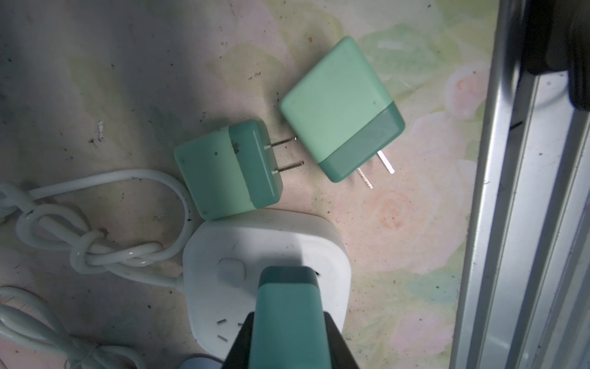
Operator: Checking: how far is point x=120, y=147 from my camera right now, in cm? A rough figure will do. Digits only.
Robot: 13
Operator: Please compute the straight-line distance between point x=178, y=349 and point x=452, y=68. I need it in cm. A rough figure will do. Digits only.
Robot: 27
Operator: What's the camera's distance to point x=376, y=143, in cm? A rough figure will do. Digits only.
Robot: 9
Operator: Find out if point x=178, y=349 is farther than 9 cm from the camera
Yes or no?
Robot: Yes.
